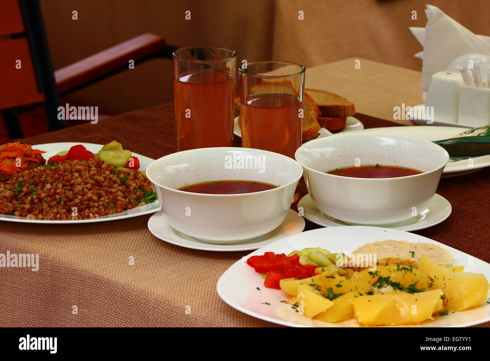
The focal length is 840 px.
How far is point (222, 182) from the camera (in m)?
0.870
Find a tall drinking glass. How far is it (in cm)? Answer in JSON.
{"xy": [204, 96], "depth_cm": 97.9}
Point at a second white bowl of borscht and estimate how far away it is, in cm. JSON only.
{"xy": [371, 176], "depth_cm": 87.4}
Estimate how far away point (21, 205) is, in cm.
86.0
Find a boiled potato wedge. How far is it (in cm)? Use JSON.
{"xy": [397, 308], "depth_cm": 67.1}
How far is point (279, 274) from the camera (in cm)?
73.4
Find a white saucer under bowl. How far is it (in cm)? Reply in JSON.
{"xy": [193, 243], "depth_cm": 81.0}
